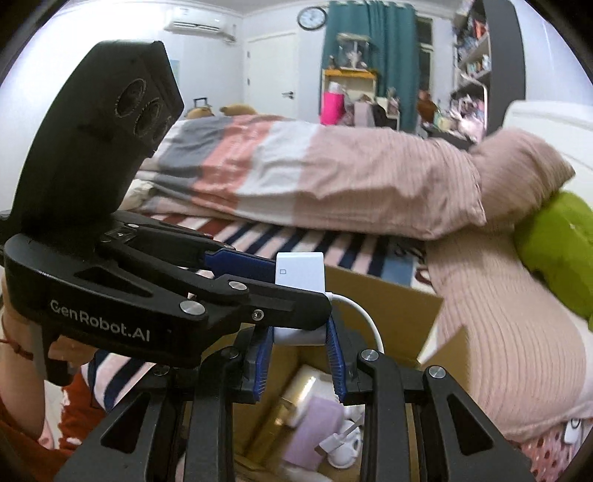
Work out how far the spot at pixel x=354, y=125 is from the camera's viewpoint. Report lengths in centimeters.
219.1 centimeters
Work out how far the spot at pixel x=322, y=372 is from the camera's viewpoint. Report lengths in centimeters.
25.8 centimeters
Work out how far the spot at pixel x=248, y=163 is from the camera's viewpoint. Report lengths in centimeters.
58.4 centimeters
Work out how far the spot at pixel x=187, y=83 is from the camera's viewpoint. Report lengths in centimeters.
196.4 centimeters
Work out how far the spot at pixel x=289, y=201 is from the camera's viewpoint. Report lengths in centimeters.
52.7 centimeters
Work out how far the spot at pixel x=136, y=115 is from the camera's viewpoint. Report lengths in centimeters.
6.1 centimeters
